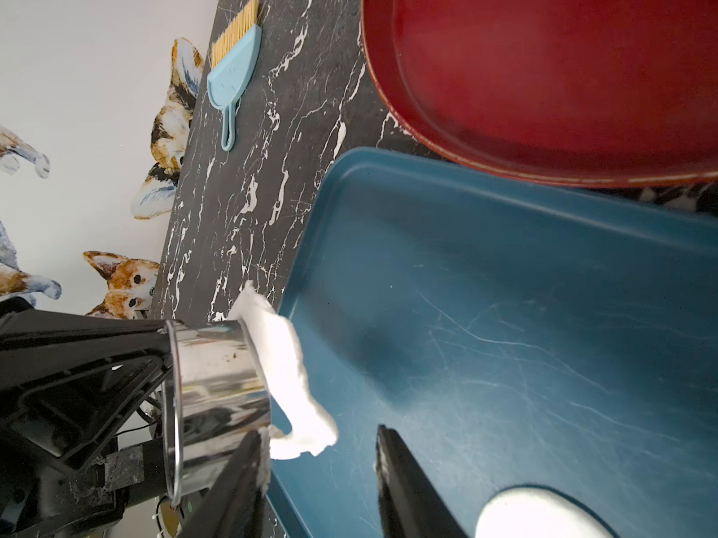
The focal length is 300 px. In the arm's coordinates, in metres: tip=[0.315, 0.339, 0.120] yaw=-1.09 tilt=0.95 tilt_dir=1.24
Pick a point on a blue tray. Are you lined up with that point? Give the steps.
Blue tray: at (540, 326)
Spot straight below the gripper: (450, 396)
Error right in the image: about 0.044 m
Error up in the image: about 0.035 m
Image right, in the arm's axes = (cos(yaw), sin(yaw)) = (cos(-1.09), sin(-1.09)) = (0.462, -0.887)
Image up, in the arm's axes = (-sin(yaw), cos(yaw)) = (0.887, 0.462)
Move = error right * image right + error up * image up = 0.044 * (0.462, -0.887) + 0.035 * (0.887, 0.462) = (0.051, -0.023) m
Target = tip + move = (0.315, 0.339) + (0.051, -0.023) = (0.366, 0.316) m
Distance to move = sqrt(0.051^2 + (-0.023)^2) = 0.056 m
Lined up (within 0.02 m)? 0.056 >= 0.02, so no
